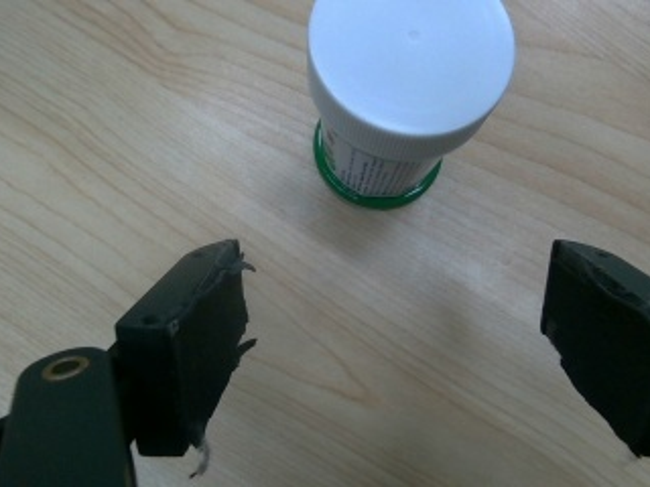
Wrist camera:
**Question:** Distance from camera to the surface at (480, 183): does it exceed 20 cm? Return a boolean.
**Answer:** false

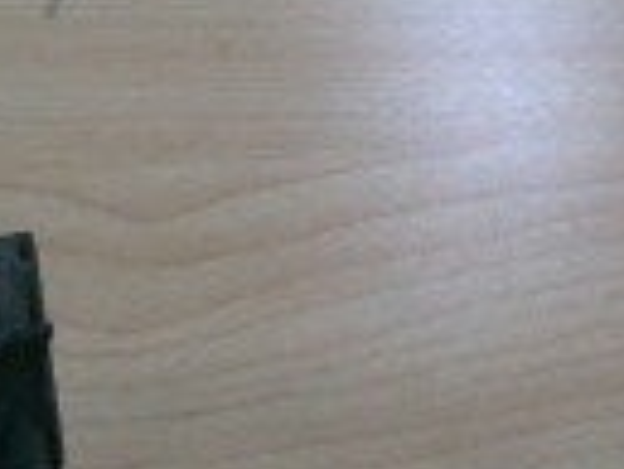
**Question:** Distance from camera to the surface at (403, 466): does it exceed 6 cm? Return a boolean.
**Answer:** true

